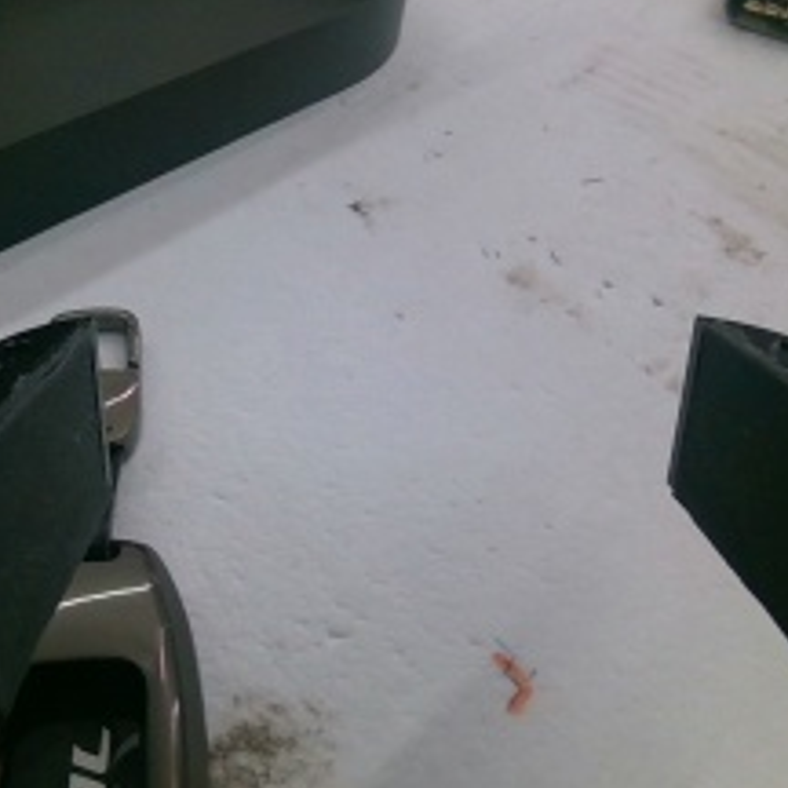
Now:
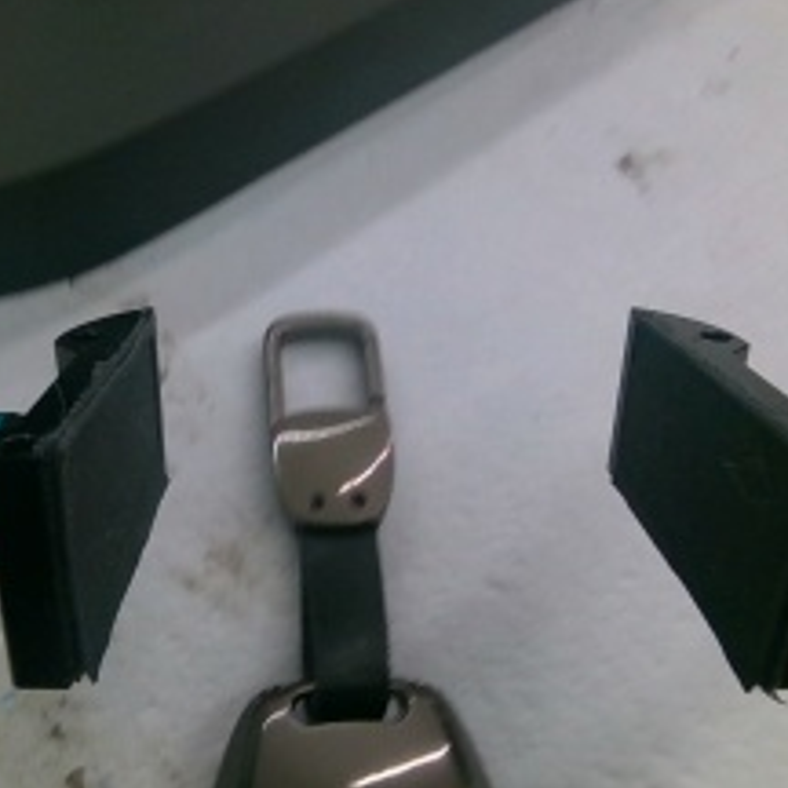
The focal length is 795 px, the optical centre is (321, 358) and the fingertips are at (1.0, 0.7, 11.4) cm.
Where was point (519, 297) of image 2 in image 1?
[261, 299]
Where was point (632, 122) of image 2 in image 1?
[366, 179]
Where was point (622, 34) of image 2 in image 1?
[364, 120]
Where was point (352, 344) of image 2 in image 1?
[120, 334]
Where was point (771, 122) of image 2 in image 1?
[472, 178]
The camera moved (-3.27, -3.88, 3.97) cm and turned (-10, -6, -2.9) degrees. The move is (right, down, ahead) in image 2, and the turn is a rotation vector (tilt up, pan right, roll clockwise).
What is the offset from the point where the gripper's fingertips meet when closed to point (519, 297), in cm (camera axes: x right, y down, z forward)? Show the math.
Match in image 1: (261, 299)
Lens distortion: small
Corrected for the turn = (261, 299) rotated by (10, 6, 2.9) degrees = (351, 155)
Disparity in x = 351 − 519 = -168 px
Pixels from centre = 351 − 321 = 30 px
Depth = (focal length × move right − pixels from centre × move ahead) / disparity = (795 × (-3.27) − 30 × 3.97) / (-168) = (-2599.65 − 119.1) / (-168) = -2718.75 / (-168) = 16.2 cm
Right of the camera = (x − centre x) × depth / focal length = (519 − 321) × 16.2 / 795 = 4.0 cm
Down from the camera = (y − centre y) × depth / focal length = (297 − 358) × 16.2 / 795 = -1.2 cm
From the fingertips = (right, down, depth) − fingertips = (4.0, -1.2, 16.2) − (1.0, 0.7, 11.4) = (3.0, -1.9, 4.8) cm
Between the fingers? no
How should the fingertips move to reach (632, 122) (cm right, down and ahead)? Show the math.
Match in image 1: (366, 179)
Lens distortion: small
Corrected for the turn = (366, 179) rotated by (10, 6, 2.9) degrees = (469, 27)
Disparity in x = 469 − 632 = -163 px
Pixels from centre = 469 − 321 = 148 px
Depth = (focal length × move right − pixels from centre × move ahead) / disparity = (795 × (-3.27) − 148 × 3.97) / (-163) = (-2599.65 − 587.56) / (-163) = -3187.21 / (-163) = 19.6 cm
Right of the camera = (x − centre x) × depth / focal length = (632 − 321) × 19.6 / 795 = 7.7 cm
Down from the camera = (y − centre y) × depth / focal length = (122 − 358) × 19.6 / 795 = -5.8 cm
From the fingertips = (right, down, depth) − fingertips = (7.7, -5.8, 19.6) − (1.0, 0.7, 11.4) = (6.7, -6.5, 8.2) cm
Between the fingers? no
